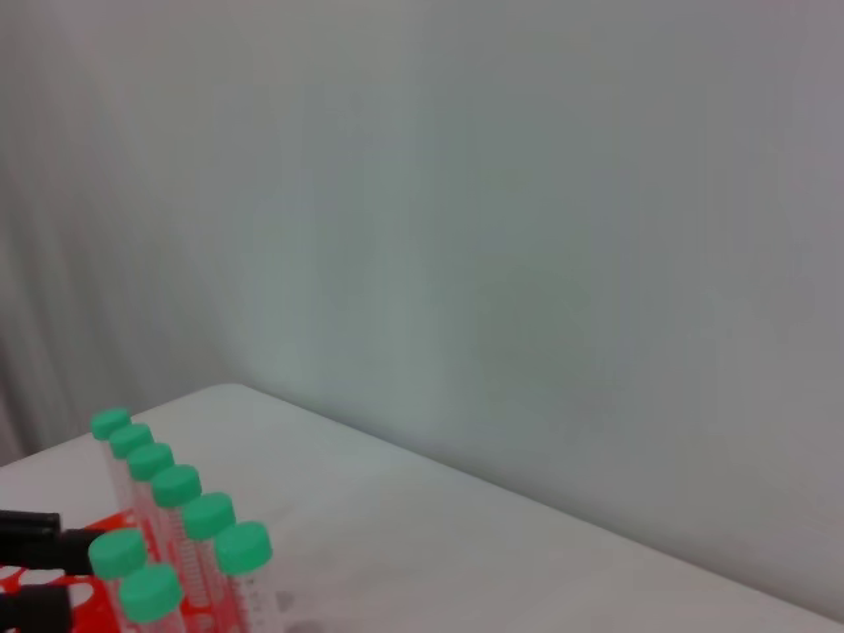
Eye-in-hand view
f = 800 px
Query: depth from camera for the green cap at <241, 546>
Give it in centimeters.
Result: That's 29 centimeters.
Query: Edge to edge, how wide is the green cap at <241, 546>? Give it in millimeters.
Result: Something like 19 millimeters.
